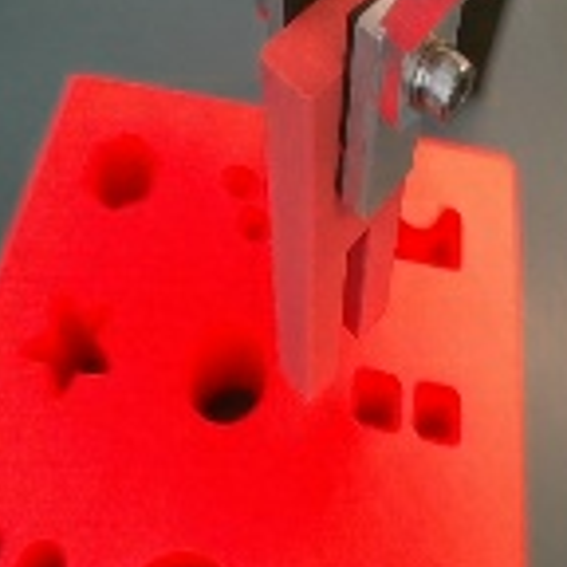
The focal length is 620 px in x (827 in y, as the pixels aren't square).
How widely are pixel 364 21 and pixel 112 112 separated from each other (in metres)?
0.23

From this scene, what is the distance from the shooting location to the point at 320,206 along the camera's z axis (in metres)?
0.14

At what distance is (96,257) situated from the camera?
276 mm

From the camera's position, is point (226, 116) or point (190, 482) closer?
point (190, 482)

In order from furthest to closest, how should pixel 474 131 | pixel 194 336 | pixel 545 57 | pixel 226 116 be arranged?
pixel 545 57, pixel 474 131, pixel 226 116, pixel 194 336

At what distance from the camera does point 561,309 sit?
0.33 m

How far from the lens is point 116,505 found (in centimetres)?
23.3

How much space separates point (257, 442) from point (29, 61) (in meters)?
0.27

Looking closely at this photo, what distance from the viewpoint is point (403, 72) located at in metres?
0.10

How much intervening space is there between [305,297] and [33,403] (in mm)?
142

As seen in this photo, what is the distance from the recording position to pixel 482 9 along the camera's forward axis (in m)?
0.35

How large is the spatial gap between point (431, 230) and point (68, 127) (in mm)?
181

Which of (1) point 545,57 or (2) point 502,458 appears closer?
(2) point 502,458

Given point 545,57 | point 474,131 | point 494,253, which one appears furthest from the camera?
point 545,57

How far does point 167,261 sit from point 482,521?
0.505ft

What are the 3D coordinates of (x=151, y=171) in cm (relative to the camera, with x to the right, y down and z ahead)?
(-6.6, -4.2, 31.1)

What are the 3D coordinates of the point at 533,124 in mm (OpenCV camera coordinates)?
(158, -76, 383)

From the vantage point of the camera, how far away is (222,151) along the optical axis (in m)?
0.30

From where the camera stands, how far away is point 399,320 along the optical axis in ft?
0.88

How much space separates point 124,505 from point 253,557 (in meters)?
0.05

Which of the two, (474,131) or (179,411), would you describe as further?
(474,131)

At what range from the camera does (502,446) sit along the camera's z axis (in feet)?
0.80

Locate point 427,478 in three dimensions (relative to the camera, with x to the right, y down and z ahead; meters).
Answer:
(0.056, 0.057, 0.239)
